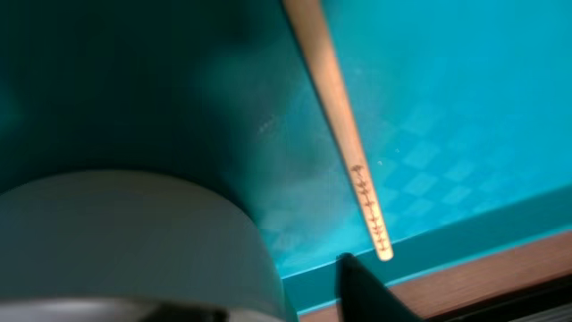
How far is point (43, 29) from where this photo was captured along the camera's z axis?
0.064 metres

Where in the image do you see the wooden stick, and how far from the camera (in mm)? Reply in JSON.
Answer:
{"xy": [344, 134], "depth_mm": 92}

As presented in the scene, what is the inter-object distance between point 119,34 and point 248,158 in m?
0.049

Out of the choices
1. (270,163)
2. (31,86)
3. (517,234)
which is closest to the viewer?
(31,86)

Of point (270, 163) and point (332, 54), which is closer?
point (332, 54)

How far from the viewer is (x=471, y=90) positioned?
9.4cm

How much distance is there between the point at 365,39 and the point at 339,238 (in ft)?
0.300

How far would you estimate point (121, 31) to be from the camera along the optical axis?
6.6 cm

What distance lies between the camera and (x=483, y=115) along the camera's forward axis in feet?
0.337

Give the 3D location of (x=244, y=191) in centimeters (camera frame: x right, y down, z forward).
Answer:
(-1.6, 1.1, 10.6)

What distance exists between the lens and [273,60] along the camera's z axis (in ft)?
0.251

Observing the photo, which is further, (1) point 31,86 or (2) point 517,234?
(2) point 517,234

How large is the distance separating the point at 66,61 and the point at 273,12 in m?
0.050

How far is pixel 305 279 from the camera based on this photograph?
153mm

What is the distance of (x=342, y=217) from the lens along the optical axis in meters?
0.127

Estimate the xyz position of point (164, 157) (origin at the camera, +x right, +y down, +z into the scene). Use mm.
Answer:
(-39, -1, 91)

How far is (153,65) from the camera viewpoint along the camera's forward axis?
0.072 meters

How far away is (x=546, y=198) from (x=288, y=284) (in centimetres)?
13.8
